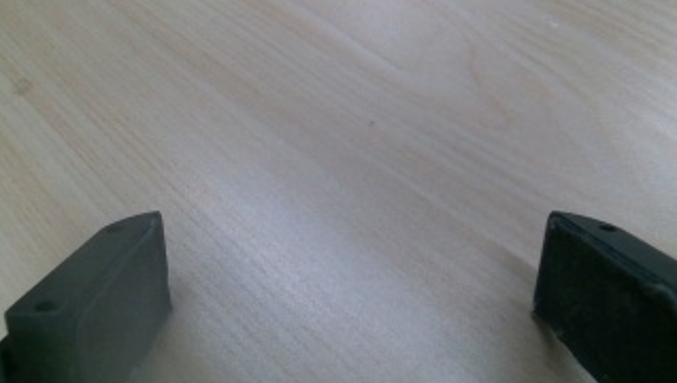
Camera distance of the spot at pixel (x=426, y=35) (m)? roughly 0.144 m
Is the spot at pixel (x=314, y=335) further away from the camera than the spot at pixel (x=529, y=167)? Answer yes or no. no
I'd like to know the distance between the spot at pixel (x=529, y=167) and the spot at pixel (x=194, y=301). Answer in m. roughly 0.088 m
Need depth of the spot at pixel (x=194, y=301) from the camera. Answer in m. roughly 0.098 m
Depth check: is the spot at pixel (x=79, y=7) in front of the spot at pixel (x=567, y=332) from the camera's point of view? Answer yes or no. no
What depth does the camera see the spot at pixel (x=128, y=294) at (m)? roughly 0.071 m
